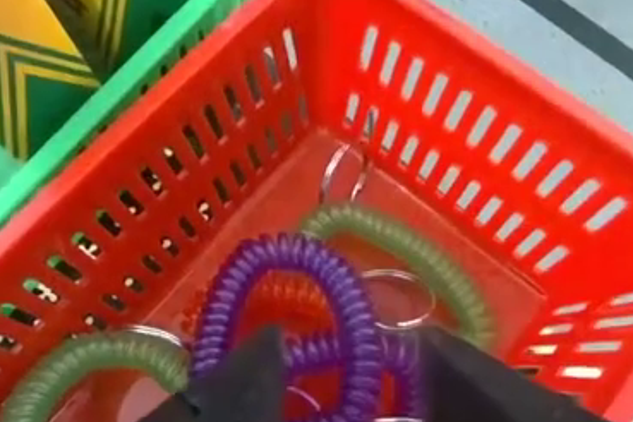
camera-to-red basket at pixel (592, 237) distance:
132 mm
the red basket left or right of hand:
Right
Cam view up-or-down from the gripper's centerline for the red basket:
Up
